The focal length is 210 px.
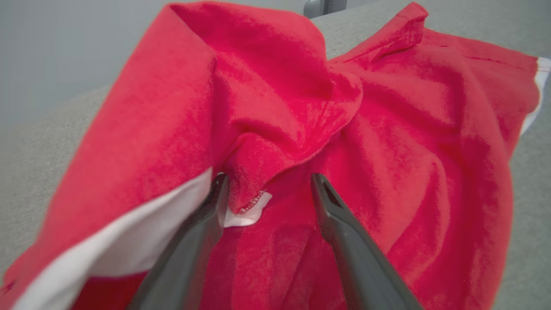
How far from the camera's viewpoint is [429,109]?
0.130 meters

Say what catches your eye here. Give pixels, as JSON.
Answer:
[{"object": "garment", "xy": [279, 86]}]

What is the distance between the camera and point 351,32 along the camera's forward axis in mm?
202

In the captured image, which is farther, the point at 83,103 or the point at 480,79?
the point at 83,103

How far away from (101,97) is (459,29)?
0.346 meters

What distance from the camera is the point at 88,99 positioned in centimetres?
19.7

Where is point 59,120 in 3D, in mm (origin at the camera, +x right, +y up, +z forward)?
(-198, 40, 186)

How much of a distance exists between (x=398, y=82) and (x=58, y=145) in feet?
0.890

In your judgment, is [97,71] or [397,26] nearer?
[397,26]

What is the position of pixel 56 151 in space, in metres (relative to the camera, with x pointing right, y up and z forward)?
(-0.182, 0.011, 0.168)

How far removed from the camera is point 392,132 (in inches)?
5.09

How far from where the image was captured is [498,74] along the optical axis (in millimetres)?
144

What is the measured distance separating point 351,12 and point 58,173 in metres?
0.312

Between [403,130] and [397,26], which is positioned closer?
[403,130]

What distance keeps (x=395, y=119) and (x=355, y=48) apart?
68mm

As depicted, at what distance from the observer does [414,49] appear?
161 mm

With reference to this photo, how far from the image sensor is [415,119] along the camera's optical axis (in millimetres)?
133

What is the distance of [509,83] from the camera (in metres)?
0.136
